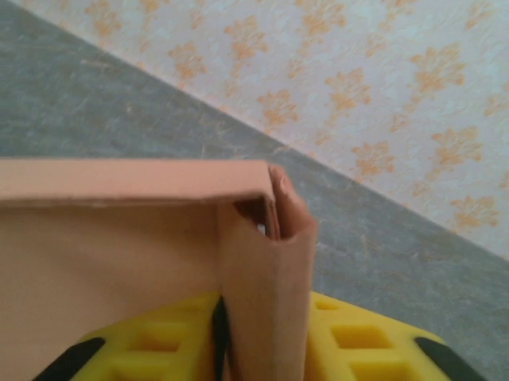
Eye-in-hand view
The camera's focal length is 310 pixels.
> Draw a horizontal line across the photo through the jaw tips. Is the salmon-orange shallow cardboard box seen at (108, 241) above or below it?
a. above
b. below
a
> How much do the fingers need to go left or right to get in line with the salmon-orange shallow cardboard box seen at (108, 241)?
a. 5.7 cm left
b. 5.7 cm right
a
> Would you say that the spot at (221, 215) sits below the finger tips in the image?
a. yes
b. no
b
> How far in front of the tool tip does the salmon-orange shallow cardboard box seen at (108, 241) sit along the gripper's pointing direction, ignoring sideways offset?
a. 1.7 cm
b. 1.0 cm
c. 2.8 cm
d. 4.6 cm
c
